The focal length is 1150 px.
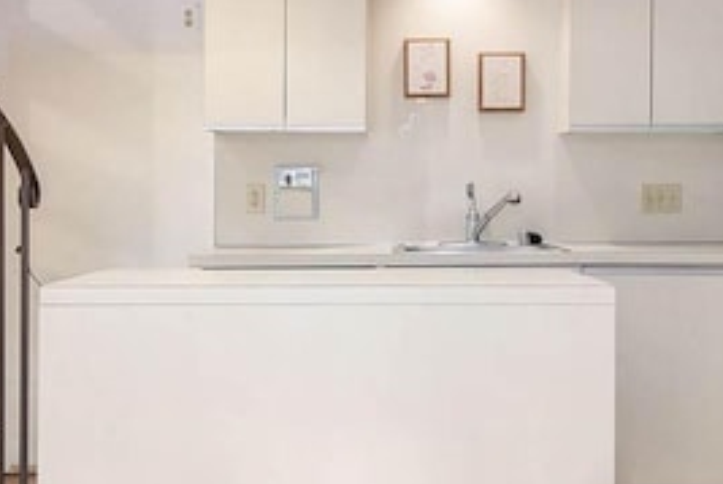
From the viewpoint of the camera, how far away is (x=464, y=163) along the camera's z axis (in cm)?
484

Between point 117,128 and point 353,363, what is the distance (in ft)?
8.76

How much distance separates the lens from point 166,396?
8.34 feet

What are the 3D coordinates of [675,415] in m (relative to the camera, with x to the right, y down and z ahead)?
(1.16, 0.64, 4.21)

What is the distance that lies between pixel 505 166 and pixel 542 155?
166 millimetres

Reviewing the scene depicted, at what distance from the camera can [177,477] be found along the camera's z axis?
2.55 m

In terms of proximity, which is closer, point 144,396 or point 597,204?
point 144,396

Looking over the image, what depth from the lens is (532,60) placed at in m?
4.79

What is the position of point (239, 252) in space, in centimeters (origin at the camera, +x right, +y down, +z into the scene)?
(-46, 4, 438)

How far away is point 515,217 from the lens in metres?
4.82

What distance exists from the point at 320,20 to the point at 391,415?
2.32 meters

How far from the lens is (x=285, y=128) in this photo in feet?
14.8

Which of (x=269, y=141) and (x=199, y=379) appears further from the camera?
(x=269, y=141)

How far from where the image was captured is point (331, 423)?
8.34 ft

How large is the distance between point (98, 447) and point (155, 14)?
272 cm

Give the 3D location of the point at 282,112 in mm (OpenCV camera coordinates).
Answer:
(-305, -509, 4508)

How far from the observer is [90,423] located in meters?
2.55

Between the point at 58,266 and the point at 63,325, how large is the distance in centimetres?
243

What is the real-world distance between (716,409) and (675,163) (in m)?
1.10

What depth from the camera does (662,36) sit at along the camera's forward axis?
443 centimetres
